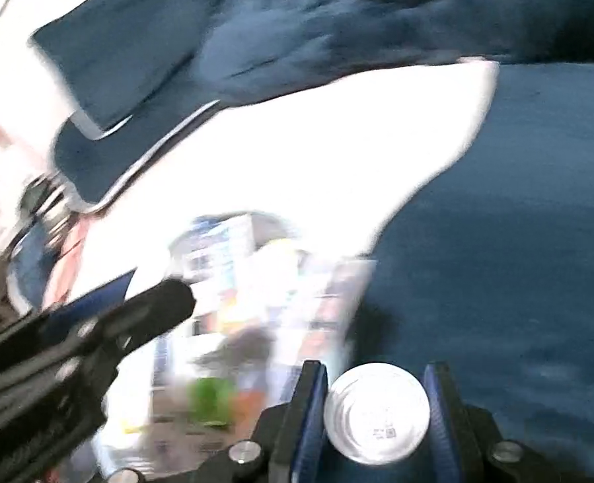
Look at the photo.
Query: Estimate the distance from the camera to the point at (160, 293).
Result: Approximately 15.6 centimetres
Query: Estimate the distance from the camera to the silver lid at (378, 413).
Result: Approximately 10.9 centimetres
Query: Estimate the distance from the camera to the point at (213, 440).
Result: Approximately 22.3 centimetres
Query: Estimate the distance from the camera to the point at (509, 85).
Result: Approximately 40.1 centimetres
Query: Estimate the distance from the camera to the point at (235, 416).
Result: Approximately 21.6 centimetres
